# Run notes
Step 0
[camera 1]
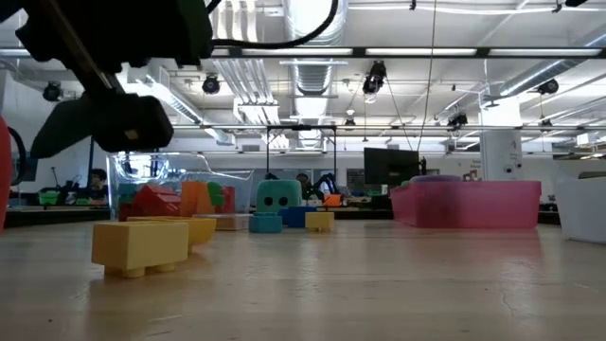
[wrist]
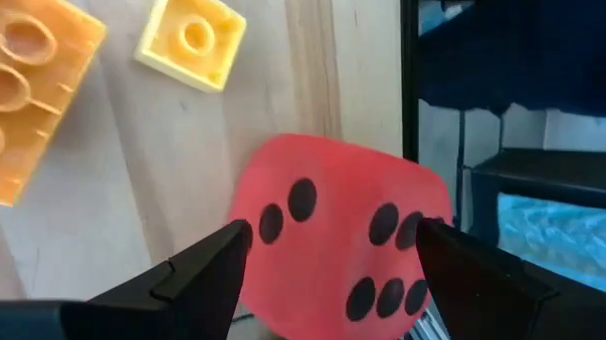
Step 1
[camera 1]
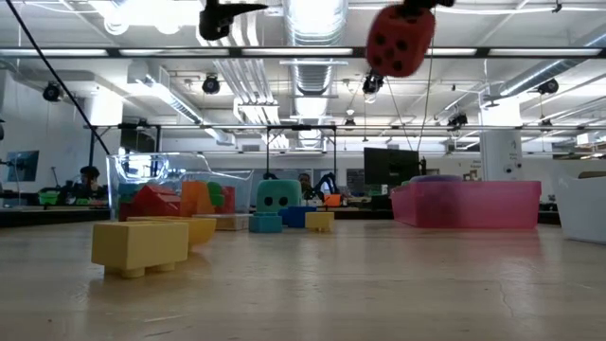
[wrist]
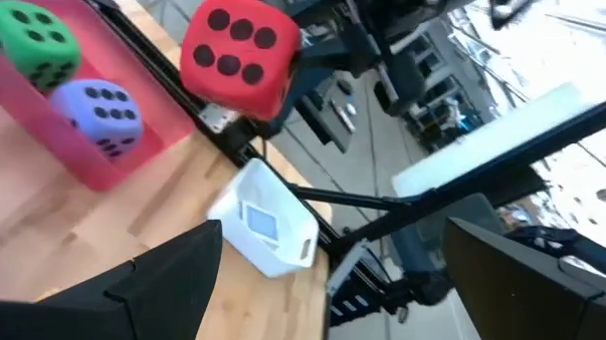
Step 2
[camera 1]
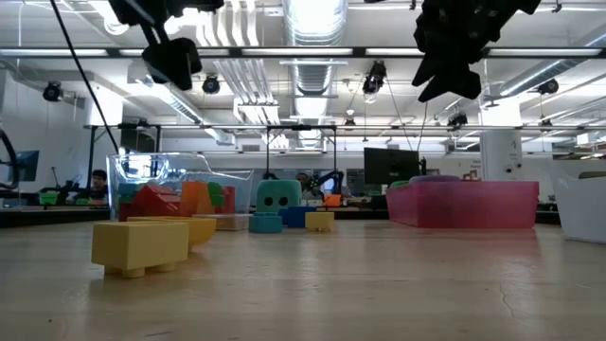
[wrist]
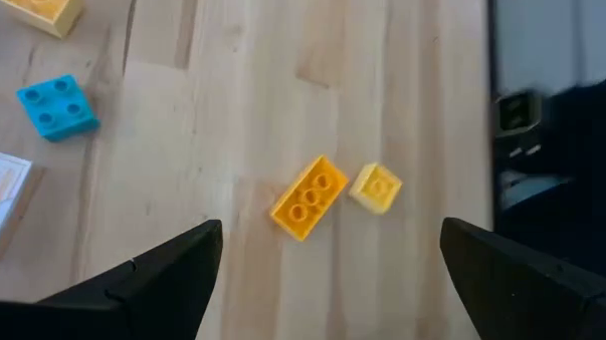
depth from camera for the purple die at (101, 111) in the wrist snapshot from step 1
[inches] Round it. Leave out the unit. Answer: 15
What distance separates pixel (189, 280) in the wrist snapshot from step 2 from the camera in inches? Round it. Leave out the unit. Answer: 3
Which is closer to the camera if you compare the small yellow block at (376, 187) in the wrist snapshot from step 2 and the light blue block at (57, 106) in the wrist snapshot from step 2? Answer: light blue block
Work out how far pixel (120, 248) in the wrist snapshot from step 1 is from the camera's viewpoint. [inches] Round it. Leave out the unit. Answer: 16
